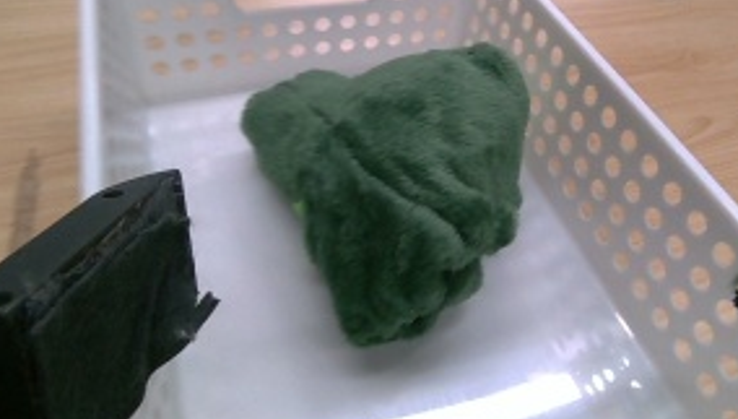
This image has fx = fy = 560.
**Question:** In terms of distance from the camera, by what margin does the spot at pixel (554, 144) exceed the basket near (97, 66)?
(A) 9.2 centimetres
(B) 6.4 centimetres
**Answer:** (B)

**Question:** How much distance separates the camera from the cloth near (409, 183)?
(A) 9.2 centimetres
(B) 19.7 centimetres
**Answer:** (B)

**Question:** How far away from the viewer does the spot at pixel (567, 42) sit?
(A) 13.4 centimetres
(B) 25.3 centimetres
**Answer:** (B)

